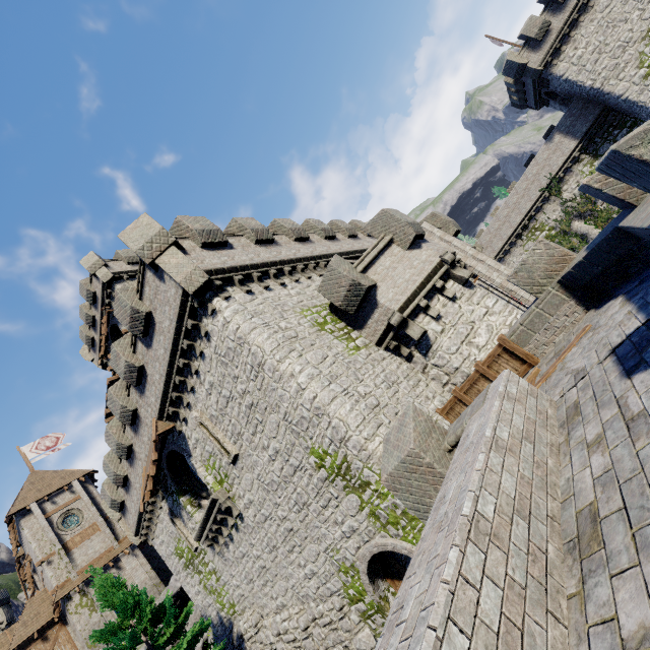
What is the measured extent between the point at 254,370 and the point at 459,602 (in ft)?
30.6

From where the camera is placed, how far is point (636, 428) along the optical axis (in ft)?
12.0

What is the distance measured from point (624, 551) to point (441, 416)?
28.2 feet

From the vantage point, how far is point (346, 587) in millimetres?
11320

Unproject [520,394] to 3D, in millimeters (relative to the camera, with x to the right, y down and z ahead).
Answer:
(3478, 1238, 5781)

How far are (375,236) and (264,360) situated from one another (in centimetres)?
721

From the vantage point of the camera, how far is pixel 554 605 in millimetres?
2807

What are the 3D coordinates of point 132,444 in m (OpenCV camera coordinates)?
(-10.45, 6.48, 17.64)

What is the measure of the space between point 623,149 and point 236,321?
1024cm

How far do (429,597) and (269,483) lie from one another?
35.5 ft

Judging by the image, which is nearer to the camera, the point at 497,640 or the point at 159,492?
the point at 497,640

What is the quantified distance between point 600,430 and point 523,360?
18.4ft

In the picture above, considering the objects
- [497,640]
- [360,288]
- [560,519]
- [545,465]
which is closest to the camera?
[497,640]

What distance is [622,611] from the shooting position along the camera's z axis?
7.86ft

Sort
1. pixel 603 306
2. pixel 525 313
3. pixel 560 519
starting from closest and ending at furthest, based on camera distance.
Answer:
pixel 560 519
pixel 603 306
pixel 525 313

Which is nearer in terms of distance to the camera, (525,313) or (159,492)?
(525,313)

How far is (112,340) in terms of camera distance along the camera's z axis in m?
29.4

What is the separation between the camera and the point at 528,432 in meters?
4.89

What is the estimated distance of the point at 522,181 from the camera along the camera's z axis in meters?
33.8

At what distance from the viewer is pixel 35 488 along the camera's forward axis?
1282 inches

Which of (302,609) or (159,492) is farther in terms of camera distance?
(159,492)

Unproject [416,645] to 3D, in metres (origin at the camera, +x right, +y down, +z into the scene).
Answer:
(0.65, 2.26, 2.29)

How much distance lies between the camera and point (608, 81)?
2697 cm
